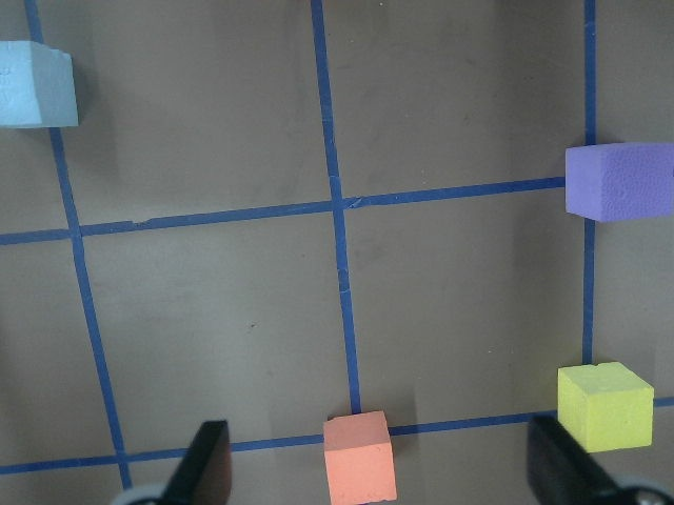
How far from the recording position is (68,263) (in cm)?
45.7

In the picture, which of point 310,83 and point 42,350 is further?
point 42,350

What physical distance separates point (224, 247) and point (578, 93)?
34.9 cm

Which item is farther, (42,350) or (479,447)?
(479,447)

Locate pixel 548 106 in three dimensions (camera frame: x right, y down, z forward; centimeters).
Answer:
(18.6, -13.0, 43.7)

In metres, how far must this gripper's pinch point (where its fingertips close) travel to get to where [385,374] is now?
0.33

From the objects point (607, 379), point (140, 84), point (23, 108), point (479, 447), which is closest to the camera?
point (23, 108)

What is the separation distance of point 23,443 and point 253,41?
0.46 meters

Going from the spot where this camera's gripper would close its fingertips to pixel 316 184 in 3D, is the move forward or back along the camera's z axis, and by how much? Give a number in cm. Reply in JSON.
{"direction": "forward", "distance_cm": 28.7}

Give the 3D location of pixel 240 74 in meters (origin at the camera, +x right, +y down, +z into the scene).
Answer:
(-0.086, -0.155, 0.426)

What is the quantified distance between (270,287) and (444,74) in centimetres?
25.0

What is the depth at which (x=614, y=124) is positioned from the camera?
1.448 ft

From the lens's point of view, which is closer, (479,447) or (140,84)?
(140,84)

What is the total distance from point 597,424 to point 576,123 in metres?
0.27

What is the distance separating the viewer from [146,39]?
0.42m

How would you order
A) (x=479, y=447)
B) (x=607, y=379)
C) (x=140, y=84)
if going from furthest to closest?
(x=479, y=447)
(x=607, y=379)
(x=140, y=84)

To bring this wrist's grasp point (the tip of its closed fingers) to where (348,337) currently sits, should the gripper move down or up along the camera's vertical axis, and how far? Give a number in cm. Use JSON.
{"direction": "down", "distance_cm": 2.5}

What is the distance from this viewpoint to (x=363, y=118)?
17.16 inches

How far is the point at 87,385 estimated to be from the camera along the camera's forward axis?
0.48m

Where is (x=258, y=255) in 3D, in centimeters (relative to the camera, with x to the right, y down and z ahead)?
(-7.6, 0.2, 45.9)

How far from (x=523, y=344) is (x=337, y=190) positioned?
0.781 feet

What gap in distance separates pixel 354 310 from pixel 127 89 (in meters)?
0.28

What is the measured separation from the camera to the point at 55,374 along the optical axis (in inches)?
18.87

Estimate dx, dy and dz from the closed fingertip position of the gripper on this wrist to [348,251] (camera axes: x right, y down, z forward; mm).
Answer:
(-3, -58, 300)

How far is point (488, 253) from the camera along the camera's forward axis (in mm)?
464

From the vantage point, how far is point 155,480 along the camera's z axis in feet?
1.66

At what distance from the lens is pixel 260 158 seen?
1.447ft
